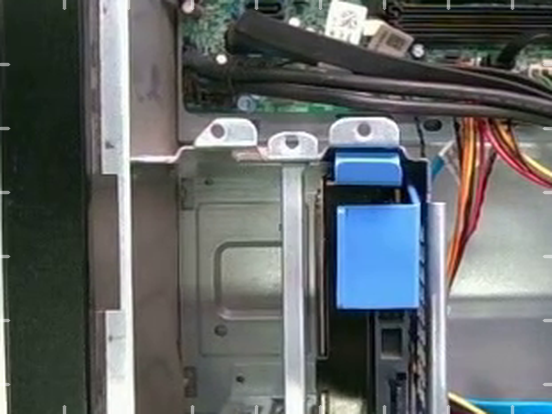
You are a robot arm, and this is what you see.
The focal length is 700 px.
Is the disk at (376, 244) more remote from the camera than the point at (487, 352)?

No

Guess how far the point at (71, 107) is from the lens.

16.2 centimeters

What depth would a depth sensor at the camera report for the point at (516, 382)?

32.5 centimeters

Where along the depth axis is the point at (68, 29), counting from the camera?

16.2 centimeters

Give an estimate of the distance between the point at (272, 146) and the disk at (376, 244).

3.5 centimeters

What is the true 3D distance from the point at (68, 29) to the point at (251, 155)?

5.2 centimeters

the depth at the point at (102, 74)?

16.8 centimeters

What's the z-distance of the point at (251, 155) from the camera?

18.3 centimeters

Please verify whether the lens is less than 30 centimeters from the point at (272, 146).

Yes

